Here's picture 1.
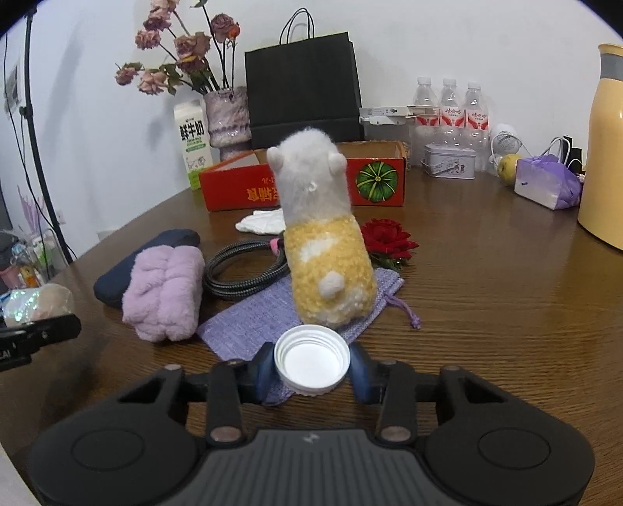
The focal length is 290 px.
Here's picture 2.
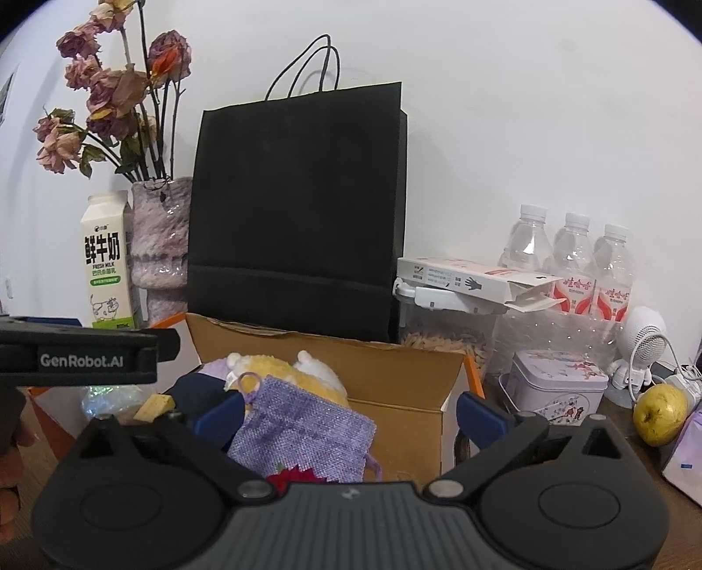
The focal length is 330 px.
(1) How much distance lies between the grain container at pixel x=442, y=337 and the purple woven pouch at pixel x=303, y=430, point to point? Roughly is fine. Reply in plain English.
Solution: Around 19cm, point to point.
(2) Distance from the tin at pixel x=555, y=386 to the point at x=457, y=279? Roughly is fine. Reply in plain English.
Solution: They're about 14cm apart.
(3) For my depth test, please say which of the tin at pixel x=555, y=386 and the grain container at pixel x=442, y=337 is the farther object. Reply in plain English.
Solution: The grain container is deeper.
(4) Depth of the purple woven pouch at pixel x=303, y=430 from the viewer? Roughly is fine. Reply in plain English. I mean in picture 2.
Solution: 21cm from the camera.
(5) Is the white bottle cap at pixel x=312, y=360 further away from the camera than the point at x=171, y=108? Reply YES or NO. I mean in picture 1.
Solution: NO
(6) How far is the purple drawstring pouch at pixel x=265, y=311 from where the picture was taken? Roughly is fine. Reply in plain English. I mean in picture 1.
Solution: It's about 22cm away.
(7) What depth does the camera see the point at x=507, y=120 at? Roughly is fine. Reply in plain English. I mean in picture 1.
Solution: Close to 51cm.
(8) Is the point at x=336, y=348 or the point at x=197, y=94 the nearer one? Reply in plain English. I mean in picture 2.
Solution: It looks like the point at x=336, y=348 is nearer.
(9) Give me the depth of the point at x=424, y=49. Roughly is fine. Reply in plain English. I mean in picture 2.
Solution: 32cm or so.
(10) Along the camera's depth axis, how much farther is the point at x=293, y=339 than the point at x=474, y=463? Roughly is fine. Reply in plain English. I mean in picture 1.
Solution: Just about 10cm.
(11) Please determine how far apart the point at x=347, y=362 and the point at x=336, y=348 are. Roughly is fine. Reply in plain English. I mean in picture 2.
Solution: The distance is about 2cm.
